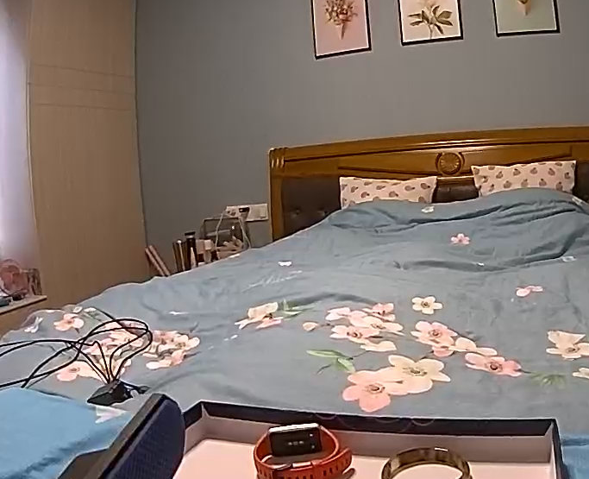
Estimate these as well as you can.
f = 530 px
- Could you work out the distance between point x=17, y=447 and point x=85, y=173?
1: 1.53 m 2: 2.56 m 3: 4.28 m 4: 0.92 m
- 2
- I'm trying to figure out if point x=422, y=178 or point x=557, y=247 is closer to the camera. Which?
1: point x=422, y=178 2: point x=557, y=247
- 2
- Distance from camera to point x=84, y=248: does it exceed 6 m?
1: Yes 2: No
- 2
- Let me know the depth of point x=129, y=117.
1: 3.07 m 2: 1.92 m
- 1
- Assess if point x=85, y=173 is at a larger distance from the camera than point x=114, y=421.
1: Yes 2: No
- 1
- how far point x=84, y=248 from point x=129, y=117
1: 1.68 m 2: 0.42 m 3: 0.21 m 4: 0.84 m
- 4
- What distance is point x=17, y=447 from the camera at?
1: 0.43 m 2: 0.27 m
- 1
